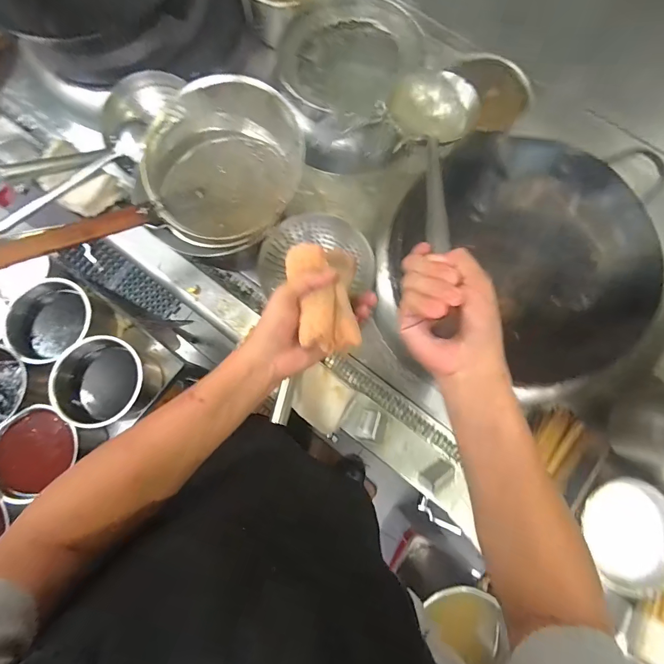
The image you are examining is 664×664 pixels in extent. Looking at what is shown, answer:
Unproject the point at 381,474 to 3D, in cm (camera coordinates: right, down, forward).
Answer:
(19.4, 55.2, 144.7)

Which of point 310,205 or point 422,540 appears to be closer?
point 310,205

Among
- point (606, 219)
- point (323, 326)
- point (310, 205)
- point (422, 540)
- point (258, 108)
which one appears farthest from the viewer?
point (422, 540)

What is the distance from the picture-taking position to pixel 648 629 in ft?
1.999

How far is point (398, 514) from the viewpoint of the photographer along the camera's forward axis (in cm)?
139.5

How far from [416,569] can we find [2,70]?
5.632 feet

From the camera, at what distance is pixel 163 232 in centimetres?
70.2

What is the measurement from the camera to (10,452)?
0.637 m

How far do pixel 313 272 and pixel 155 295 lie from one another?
4.834 ft

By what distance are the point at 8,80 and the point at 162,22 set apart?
0.462 meters

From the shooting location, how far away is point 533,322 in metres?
0.776

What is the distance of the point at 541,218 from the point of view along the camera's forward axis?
0.734 metres

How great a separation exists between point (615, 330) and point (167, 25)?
1.121 metres

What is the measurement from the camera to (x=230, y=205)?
741 mm

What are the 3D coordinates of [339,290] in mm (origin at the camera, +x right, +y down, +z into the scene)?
(8, -44, 389)

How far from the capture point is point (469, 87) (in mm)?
585

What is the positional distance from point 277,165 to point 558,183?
0.531 metres

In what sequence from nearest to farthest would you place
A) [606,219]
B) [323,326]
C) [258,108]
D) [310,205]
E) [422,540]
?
[323,326]
[606,219]
[258,108]
[310,205]
[422,540]

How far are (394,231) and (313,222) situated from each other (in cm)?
17.2

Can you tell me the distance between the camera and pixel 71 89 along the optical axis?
3.038ft

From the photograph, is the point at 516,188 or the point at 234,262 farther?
the point at 234,262

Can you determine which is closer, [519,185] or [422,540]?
[519,185]

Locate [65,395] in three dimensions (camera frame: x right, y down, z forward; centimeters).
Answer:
(-47.6, 11.3, 66.5)
